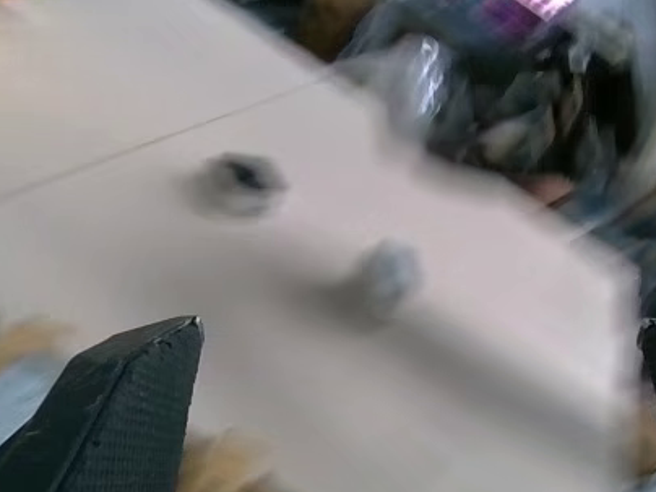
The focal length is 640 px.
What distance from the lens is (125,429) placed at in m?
0.072

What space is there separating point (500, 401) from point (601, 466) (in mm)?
76

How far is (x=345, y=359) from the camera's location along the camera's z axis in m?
0.358

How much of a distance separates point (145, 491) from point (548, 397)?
0.387 m

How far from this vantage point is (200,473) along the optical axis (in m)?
0.223

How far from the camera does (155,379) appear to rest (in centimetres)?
8.4

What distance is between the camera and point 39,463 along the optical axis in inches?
2.43

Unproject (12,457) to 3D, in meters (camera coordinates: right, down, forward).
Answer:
(-0.031, 0.021, 0.063)

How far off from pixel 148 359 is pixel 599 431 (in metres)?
0.406

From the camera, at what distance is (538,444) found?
0.374 metres

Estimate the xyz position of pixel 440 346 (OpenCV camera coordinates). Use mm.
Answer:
(73, 65, 407)

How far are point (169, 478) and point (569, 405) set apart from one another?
39.0 cm

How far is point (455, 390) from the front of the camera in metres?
0.378

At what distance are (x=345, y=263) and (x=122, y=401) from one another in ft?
1.189

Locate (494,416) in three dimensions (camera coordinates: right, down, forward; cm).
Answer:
(10.0, 10.2, 37.7)

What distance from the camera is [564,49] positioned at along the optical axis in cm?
28.0

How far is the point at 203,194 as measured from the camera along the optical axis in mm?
424
